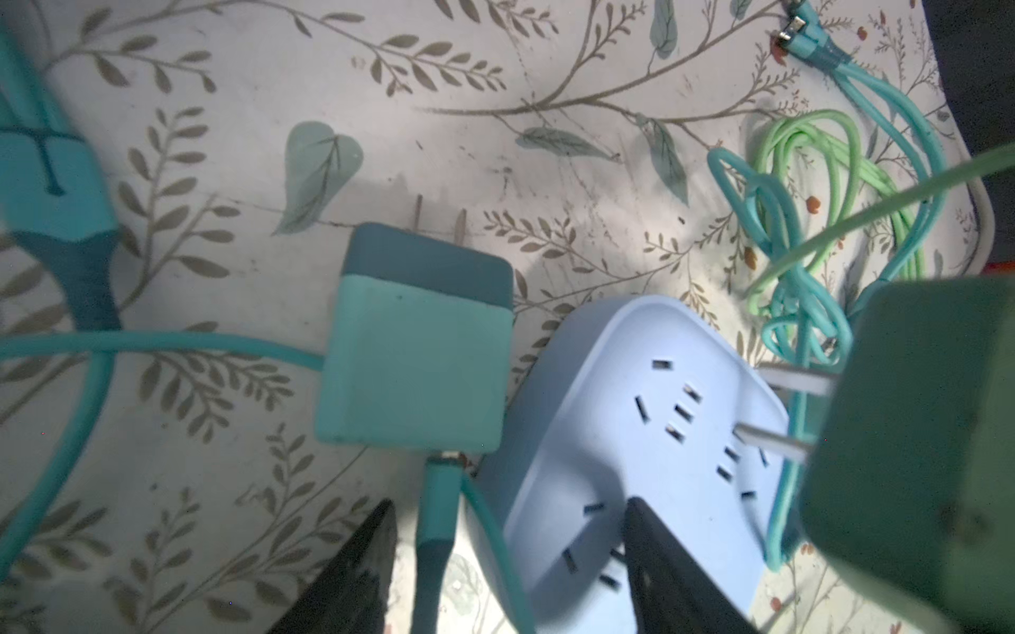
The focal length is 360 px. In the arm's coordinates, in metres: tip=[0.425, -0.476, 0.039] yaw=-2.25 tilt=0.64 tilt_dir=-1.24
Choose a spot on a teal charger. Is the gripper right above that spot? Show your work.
Teal charger: pixel (414, 377)
Where the gripper would land: (504, 522)
Error right in the picture ~ -0.025 m
Error up in the picture ~ 0.038 m
Picture right, in the arm's axes = (cos(yaw), sin(yaw)) = (cos(-2.25), sin(-2.25)) = (-0.628, -0.778)
Picture up, in the arm's axes = (-sin(yaw), cos(yaw)) = (0.778, -0.628)
Move = error right * picture right + error up * picture up = -0.025 * (-0.628, -0.778) + 0.038 * (0.778, -0.628) = (0.045, -0.004) m
Goal = tip + move = (0.425, -0.476) + (0.045, -0.004) = (0.470, -0.480) m
Length of the move = sqrt(0.045**2 + (-0.004)**2) = 0.045 m
Lined up (within 0.02 m)? 0.045 >= 0.02, so no
